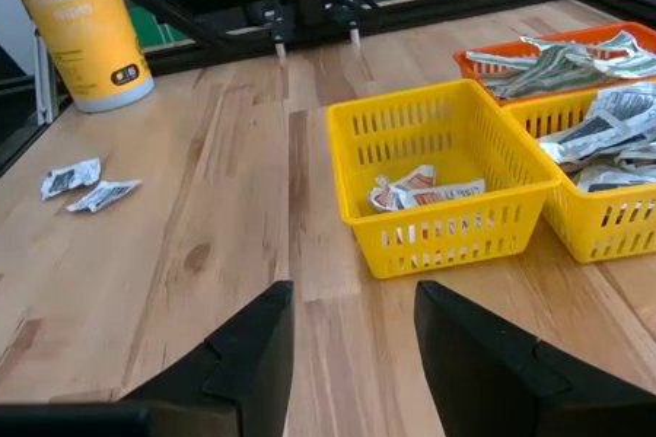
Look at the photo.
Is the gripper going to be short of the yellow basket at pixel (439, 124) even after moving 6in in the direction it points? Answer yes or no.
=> Yes.
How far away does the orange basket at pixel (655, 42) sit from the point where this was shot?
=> 14.3in.
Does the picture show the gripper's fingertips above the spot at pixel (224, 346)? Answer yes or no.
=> Yes.
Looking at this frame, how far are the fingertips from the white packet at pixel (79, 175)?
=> 16.9in.
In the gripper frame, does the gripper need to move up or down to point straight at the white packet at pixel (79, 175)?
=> Down.
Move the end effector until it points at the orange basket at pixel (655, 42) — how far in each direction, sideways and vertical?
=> Right 9.9in and up 2.2in.
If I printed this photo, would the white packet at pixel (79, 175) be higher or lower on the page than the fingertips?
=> Higher.
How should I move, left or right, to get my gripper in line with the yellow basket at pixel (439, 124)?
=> Right.
